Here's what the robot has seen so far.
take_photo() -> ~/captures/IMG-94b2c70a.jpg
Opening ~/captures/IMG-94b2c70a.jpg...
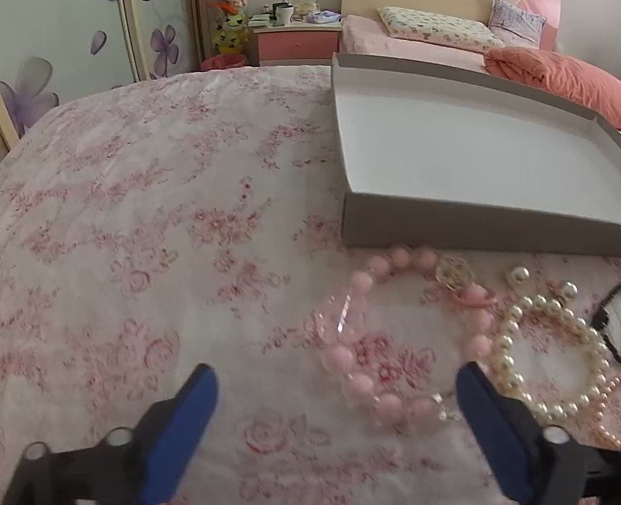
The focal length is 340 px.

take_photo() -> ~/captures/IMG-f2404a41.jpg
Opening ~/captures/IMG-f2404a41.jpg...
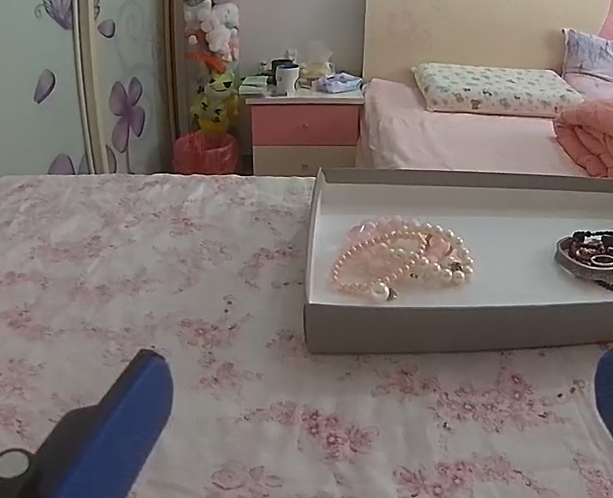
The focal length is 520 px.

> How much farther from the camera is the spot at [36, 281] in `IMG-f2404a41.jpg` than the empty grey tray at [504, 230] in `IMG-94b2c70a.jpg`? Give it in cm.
21.1
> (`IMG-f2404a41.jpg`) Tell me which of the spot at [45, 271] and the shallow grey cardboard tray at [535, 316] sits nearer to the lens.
shallow grey cardboard tray at [535, 316]
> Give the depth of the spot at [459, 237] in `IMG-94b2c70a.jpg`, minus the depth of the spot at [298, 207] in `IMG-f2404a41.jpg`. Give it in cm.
-31.4
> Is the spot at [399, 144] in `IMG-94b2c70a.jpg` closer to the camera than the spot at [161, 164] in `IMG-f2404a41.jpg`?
yes
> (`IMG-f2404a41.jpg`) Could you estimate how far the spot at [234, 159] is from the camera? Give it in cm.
209.7
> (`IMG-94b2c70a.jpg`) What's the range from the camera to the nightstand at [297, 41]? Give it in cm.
157.9
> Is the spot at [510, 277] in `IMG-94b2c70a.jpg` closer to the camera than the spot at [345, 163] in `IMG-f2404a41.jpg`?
yes
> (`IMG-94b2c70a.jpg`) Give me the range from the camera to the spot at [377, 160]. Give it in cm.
21.4
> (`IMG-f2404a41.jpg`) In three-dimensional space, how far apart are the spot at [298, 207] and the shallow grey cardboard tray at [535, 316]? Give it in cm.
25.3
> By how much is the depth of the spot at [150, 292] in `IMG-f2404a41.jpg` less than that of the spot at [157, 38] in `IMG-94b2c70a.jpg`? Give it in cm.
90.5
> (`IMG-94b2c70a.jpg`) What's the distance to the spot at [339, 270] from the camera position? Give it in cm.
16.0
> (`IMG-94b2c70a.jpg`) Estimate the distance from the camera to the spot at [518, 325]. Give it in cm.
14.0
